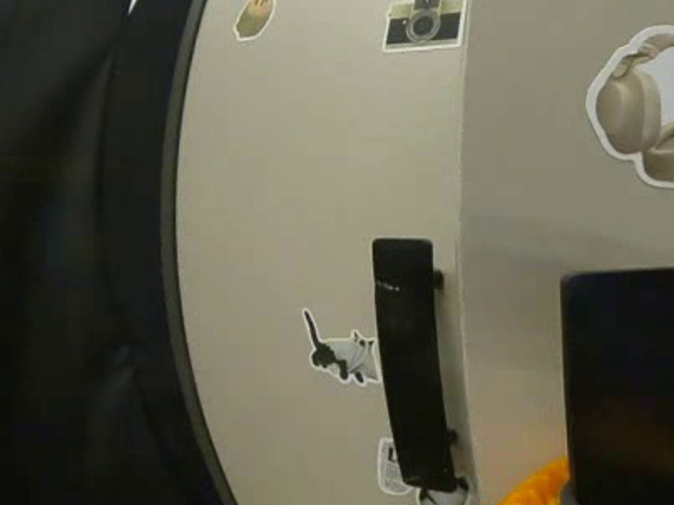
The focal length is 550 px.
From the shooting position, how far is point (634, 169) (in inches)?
5.70

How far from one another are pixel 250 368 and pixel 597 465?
0.22 metres

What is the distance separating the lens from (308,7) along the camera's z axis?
0.869 feet

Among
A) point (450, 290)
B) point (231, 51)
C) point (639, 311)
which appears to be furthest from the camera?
point (231, 51)

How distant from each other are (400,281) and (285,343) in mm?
101

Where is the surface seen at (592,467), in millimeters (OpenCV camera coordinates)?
(59, 66, 119)

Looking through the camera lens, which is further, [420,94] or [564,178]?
[420,94]

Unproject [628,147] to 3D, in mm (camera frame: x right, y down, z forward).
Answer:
(89, -38, 145)

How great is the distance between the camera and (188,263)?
320 millimetres

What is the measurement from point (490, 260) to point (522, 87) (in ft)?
0.21

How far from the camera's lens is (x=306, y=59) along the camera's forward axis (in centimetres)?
26.4

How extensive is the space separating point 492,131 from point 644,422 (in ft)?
0.36

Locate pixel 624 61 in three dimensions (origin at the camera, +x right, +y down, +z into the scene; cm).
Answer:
(8.7, -7.1, 14.3)

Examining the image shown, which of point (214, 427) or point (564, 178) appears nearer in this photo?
point (564, 178)

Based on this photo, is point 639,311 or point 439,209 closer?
point 639,311

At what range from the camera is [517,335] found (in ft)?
0.53

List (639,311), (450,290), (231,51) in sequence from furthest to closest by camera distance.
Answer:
(231,51), (450,290), (639,311)

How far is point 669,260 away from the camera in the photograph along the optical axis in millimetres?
142

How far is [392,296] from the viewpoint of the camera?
0.693 ft

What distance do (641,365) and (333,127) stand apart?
189 millimetres

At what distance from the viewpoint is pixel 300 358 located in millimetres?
279

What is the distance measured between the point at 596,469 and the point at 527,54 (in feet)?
0.48

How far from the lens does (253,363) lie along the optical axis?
0.30 m
